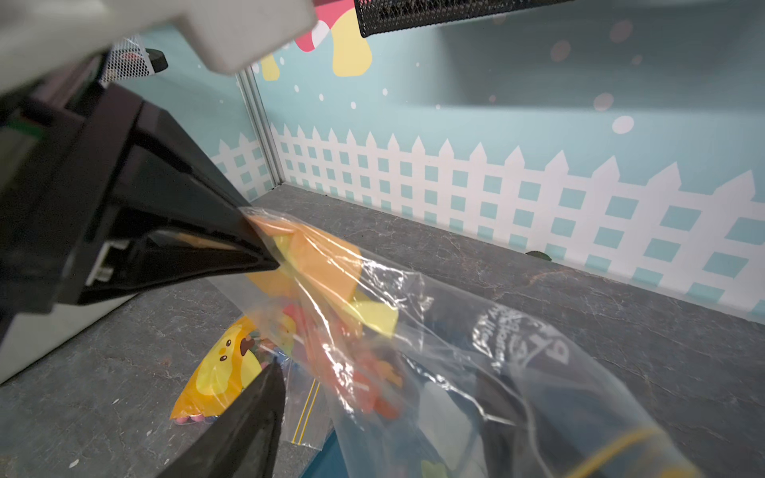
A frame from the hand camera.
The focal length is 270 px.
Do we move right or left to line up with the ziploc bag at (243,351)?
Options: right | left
left
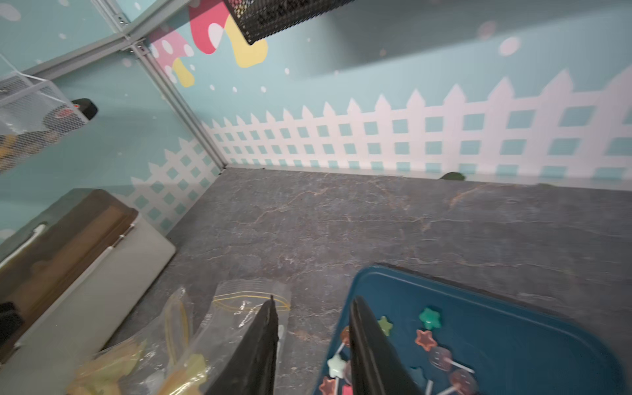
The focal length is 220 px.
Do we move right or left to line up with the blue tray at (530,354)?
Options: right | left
right
